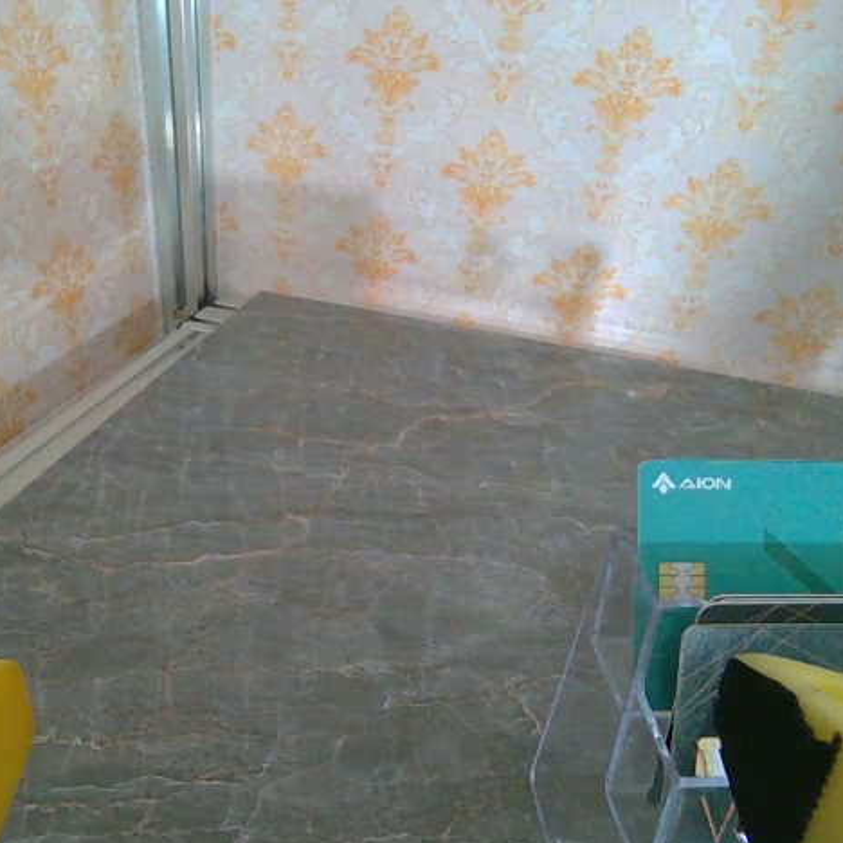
[request] If the gripper travels 9 cm the way it's pointing, do its fingertips pass the point level with the teal-green card at x=789, y=532?
(a) Yes (b) No
[reply] a
[request] Is the teal-green card at x=789, y=532 to the left or right of the gripper in the image?
(a) left (b) right
[reply] b
[request] Please indicate whether the gripper jaws are to the right or left of the black card at x=831, y=633 in the image.
(a) right (b) left
[reply] b
